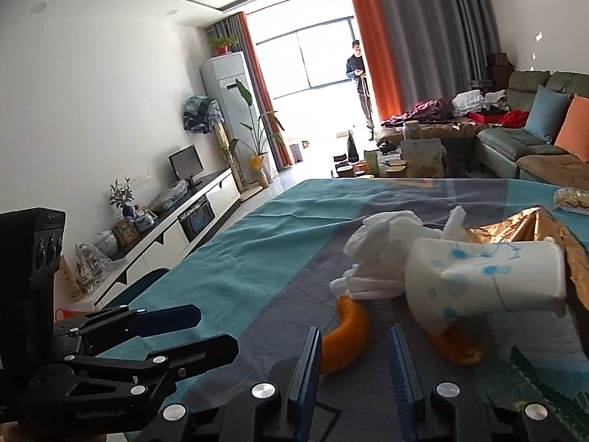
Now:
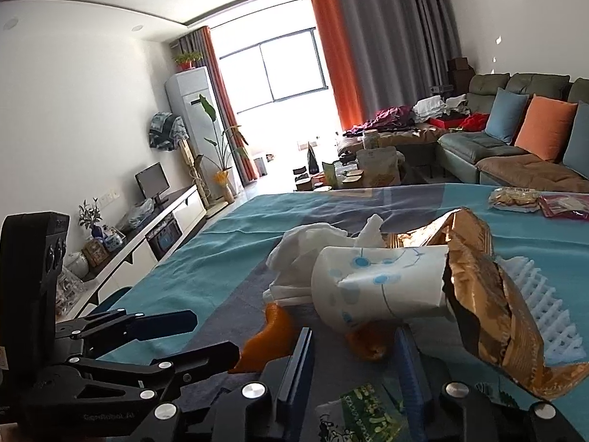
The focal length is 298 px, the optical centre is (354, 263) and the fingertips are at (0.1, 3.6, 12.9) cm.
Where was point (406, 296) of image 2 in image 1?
[524, 287]
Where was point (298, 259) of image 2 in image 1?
[385, 250]
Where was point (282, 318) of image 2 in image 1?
[359, 313]
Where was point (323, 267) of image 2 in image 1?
[419, 257]
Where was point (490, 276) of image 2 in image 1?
out of view
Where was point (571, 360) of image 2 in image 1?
out of view
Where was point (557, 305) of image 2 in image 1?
out of view
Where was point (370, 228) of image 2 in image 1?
[455, 219]
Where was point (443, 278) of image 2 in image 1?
[564, 276]
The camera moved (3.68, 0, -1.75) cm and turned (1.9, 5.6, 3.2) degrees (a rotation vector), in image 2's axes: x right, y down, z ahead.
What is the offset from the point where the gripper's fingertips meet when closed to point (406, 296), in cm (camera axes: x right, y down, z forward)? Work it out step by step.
Same point in image 1: (524, 287)
Lens distortion: too large to triangulate
Depth ≈ 12.8 cm
Right of the camera = (x − centre x) × depth ÷ focal length = (406 − 354) × 12.8 ÷ 298 = 2.2 cm
Down from the camera = (y − centre y) × depth ÷ focal length = (296 − 263) × 12.8 ÷ 298 = 1.4 cm
Offset = (right, down, depth) − fingertips = (2.2, 1.4, 12.8) − (0.1, 3.6, 12.9) = (2.1, -2.2, -0.1) cm
Would closing now pinch that exact spot? no
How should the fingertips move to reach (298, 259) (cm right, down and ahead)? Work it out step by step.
Same point in image 1: (385, 250)
Lens distortion: small
Corrected for the turn = (385, 250) rotated by (-1.9, -5.6, -3.2) degrees = (355, 259)
Disparity in x = 355 − 298 = 57 px
Pixels from centre = 355 − 354 = 1 px
Depth = (focal length × move right − pixels from centre × move ahead) ÷ disparity = (298 × 3.68 − 1 × (-1.75)) ÷ 57 = (1096.64 − (-1.75)) ÷ 57 = 1098.39 ÷ 57 = 19.3 cm
Right of the camera = (x − centre x) × depth ÷ focal length = (298 − 354) × 19.3 ÷ 298 = -3.6 cm
Down from the camera = (y − centre y) × depth ÷ focal length = (259 − 263) × 19.3 ÷ 298 = -0.3 cm
Offset = (right, down, depth) − fingertips = (-3.6, -0.3, 19.3) − (0.1, 3.6, 12.9) = (-3.7, -3.9, 6.4) cm
Would closing now pinch that exact spot? no
